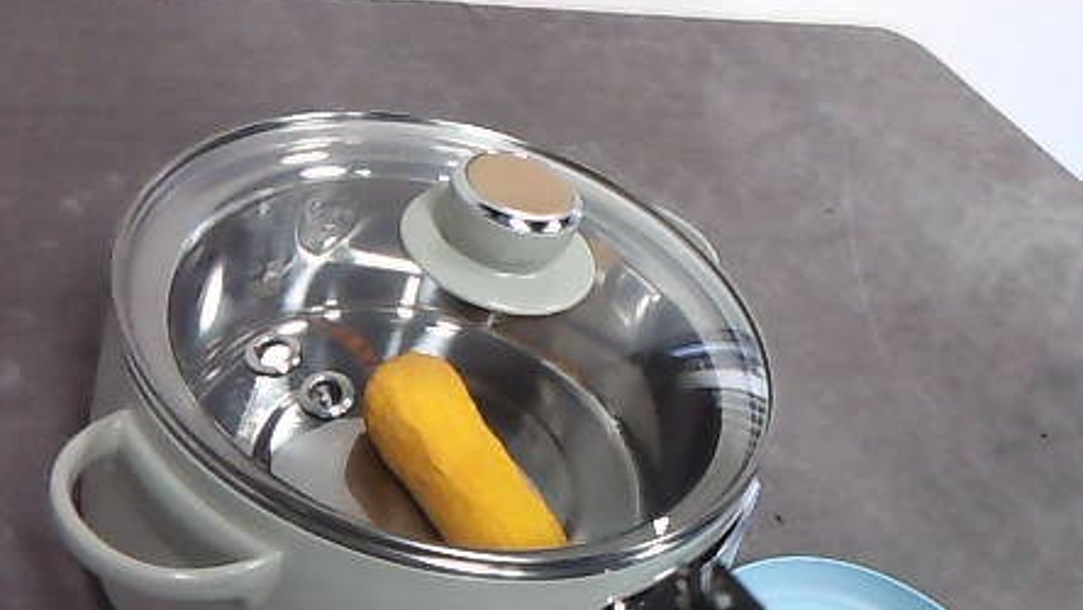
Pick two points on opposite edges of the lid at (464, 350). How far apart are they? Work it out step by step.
True span ~ 23.6 cm
Opposite edges: (113, 262), (767, 426)
Apparent span = sqrt((767 - 113)**2 + (426 - 262)**2) = 674 px
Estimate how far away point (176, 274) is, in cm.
37.8
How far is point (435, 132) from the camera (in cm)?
47.6
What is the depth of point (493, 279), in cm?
37.9
